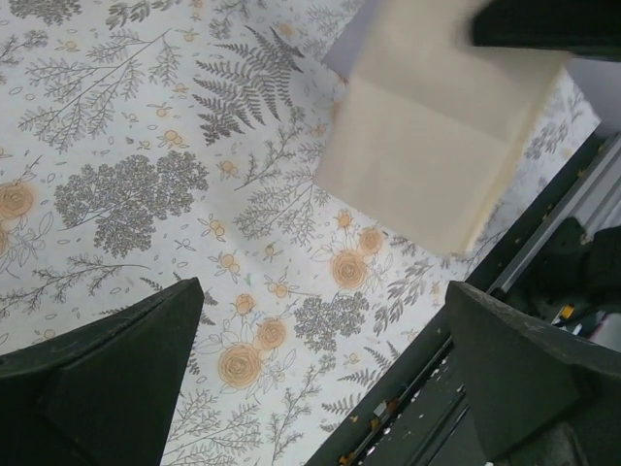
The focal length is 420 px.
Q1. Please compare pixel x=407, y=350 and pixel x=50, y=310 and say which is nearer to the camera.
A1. pixel x=50, y=310

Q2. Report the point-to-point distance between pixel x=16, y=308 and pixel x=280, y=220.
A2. about 236 millimeters

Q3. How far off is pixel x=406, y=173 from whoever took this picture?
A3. about 213 millimeters

